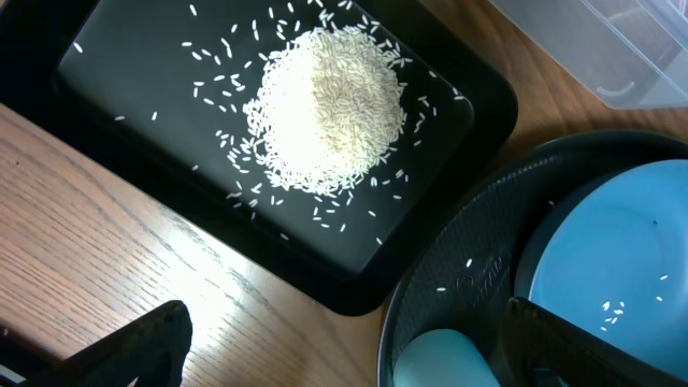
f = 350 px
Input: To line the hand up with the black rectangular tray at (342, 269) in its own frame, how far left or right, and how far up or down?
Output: Left: 0.003 meters, then down: 0.096 meters.
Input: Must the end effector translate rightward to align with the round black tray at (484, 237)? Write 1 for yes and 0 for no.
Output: 1
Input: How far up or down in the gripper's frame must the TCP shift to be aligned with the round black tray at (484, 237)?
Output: Down: 0.079 meters.
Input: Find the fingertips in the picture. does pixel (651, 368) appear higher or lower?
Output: Lower.
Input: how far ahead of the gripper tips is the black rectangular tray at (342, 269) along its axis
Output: 0.143 meters.
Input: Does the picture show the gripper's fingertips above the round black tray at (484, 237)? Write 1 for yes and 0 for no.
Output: 0.
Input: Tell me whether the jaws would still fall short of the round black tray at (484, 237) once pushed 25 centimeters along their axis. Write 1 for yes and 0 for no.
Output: 0
